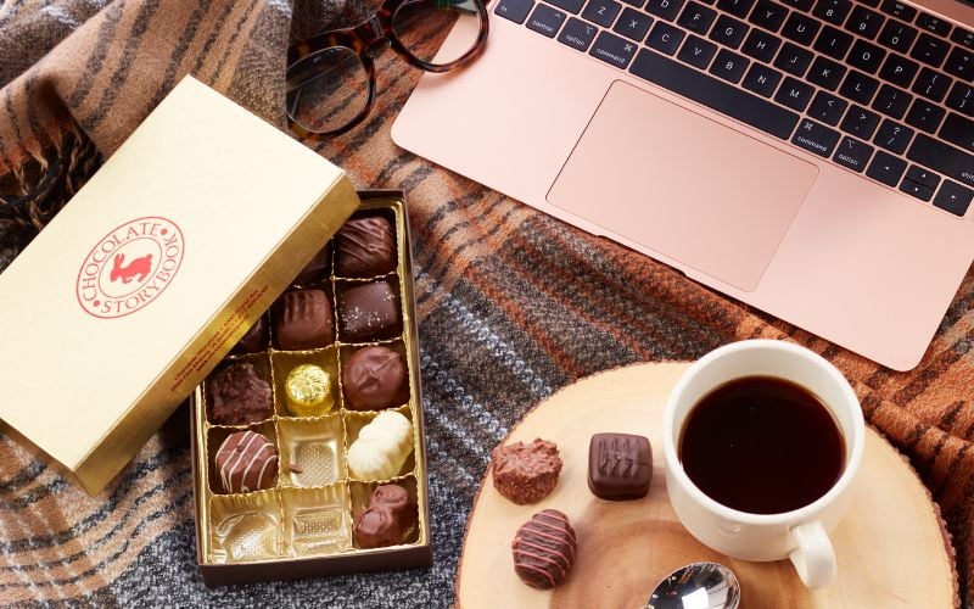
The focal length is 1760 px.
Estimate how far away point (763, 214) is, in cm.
90.8
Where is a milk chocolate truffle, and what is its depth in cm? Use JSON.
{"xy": [544, 549], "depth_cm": 81.7}
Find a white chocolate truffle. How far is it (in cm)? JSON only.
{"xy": [381, 447], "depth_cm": 87.9}
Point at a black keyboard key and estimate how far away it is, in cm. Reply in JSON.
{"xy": [715, 94], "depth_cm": 92.6}
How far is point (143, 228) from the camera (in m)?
0.863
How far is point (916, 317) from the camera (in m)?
0.890
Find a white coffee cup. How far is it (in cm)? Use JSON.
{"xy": [765, 528], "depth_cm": 74.9}
